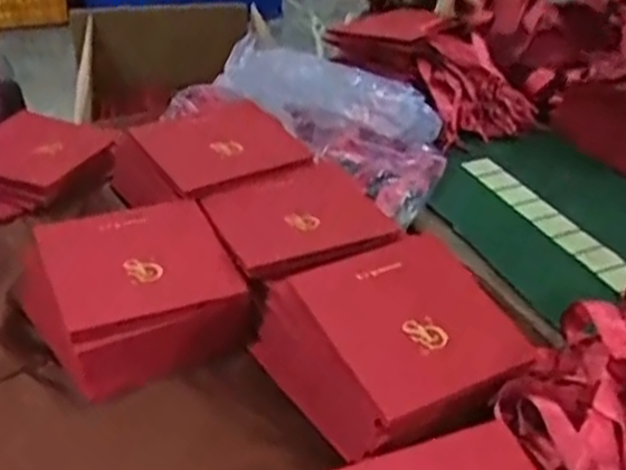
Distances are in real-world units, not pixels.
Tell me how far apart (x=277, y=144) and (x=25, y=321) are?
0.946 feet

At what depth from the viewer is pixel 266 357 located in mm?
643

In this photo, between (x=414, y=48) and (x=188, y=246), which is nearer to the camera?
(x=188, y=246)

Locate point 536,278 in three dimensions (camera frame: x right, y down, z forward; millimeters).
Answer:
(228, 44, 836)

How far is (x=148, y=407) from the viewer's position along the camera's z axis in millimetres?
611

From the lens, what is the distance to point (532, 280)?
2.759 feet

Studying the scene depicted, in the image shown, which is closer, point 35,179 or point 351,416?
point 351,416

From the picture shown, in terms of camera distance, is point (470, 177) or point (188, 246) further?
point (470, 177)

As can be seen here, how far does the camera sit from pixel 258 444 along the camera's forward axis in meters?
0.584

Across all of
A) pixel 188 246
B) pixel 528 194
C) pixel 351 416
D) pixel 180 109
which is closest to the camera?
pixel 351 416

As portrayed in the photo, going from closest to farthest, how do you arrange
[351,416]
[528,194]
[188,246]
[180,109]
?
1. [351,416]
2. [188,246]
3. [528,194]
4. [180,109]

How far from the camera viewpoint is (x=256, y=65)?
0.956m

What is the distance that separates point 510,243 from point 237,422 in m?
0.374

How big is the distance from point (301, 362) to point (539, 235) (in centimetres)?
32.4

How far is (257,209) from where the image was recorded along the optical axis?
0.729m

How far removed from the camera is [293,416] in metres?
0.608

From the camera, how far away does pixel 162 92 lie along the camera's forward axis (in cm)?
165.3

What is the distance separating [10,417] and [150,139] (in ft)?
1.019

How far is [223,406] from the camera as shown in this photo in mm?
613

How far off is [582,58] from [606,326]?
1.763 feet

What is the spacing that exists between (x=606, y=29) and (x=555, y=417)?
28.97 inches

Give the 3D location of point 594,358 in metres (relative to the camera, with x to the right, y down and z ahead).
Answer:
(0.213, 0.094, 0.621)

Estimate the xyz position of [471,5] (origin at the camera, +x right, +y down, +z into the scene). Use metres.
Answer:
(0.206, -0.299, 1.066)
